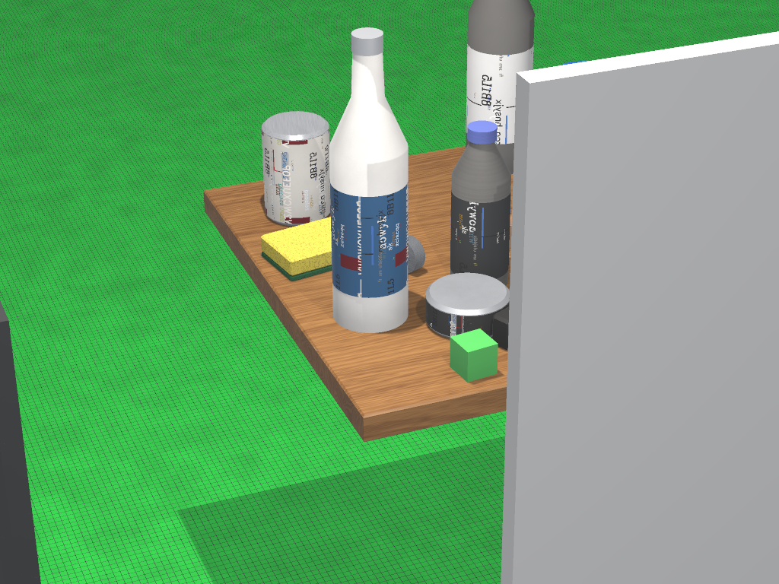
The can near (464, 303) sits 5.8 feet from the camera.
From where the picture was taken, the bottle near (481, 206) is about 6.0 feet away.
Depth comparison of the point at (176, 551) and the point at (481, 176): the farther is the point at (176, 551).
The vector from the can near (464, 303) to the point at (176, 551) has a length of 2.9 feet.
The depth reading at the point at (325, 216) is 6.6 feet.
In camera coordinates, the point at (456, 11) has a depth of 14.3 feet.
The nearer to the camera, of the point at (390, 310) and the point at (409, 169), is the point at (390, 310).
